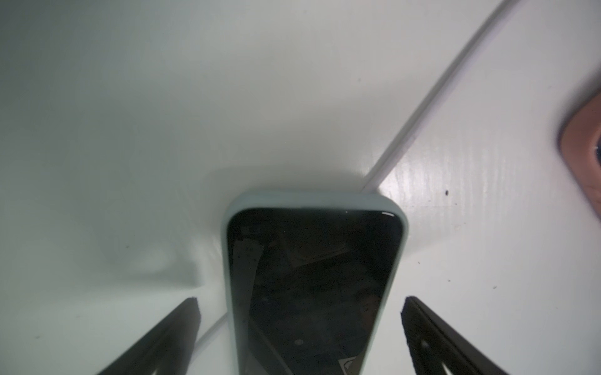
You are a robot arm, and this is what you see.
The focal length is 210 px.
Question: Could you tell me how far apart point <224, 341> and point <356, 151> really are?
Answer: 12cm

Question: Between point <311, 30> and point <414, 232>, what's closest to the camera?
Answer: point <311, 30>

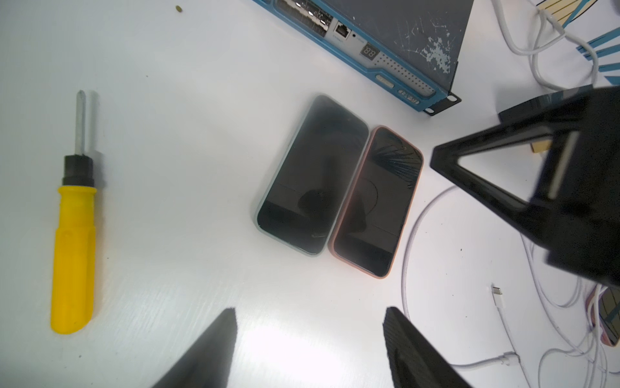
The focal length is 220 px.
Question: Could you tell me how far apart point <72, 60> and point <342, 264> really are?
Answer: 29cm

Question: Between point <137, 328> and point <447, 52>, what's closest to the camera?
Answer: point <137, 328>

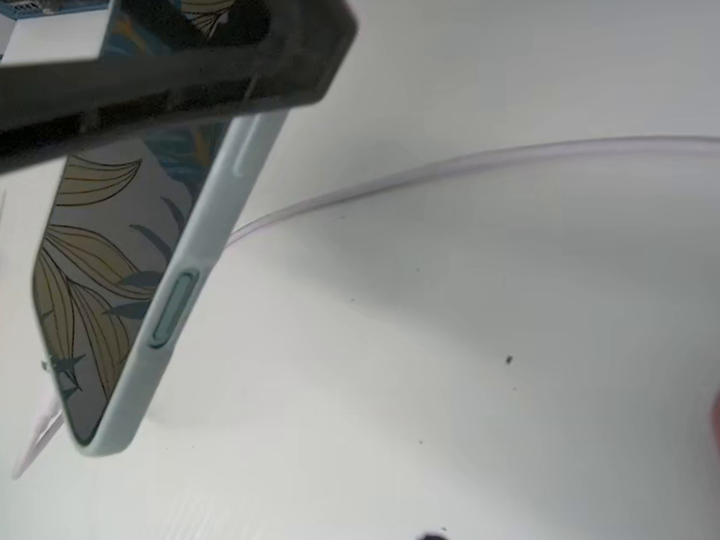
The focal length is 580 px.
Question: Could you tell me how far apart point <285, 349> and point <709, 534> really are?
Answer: 13cm

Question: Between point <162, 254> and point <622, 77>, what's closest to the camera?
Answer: point <162, 254>

